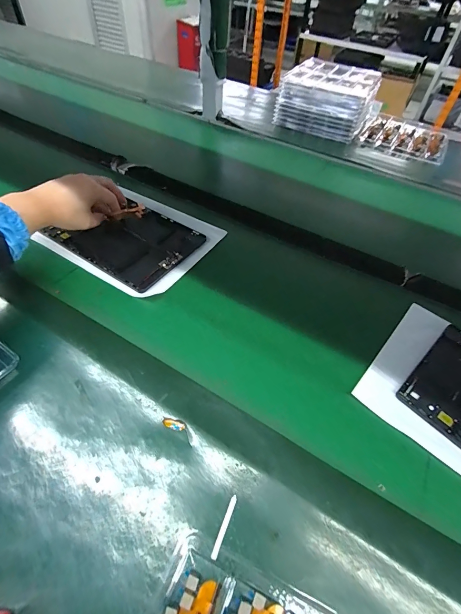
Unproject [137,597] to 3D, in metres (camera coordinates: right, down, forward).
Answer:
(-0.072, 0.225, 0.238)

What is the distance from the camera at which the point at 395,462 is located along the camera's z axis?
0.312 metres

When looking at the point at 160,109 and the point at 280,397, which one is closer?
the point at 280,397

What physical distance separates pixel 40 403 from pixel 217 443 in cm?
19.4

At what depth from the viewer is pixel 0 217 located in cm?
35.2

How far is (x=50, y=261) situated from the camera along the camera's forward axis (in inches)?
18.06

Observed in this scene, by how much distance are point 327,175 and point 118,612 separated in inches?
34.46

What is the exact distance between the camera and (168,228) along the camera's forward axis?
526 mm

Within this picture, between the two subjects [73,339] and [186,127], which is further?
[186,127]

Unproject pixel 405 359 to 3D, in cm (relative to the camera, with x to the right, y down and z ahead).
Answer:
(22.0, 6.6, 38.7)

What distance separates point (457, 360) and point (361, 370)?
0.438ft

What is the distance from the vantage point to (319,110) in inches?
32.09

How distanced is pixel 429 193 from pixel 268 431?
2.320ft

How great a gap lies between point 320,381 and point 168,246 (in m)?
0.311

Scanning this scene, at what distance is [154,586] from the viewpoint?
0.241 m

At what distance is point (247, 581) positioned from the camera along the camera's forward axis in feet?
0.790

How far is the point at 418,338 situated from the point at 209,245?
1.090 ft

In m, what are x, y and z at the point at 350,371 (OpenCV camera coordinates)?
(0.144, 0.078, 0.370)

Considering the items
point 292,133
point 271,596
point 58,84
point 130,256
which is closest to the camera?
point 271,596

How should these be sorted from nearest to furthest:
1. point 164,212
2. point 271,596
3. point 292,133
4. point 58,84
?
point 271,596, point 164,212, point 292,133, point 58,84

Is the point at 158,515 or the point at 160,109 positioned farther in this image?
the point at 160,109

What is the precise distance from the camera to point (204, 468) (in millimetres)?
292

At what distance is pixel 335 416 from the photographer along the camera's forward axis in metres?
0.338
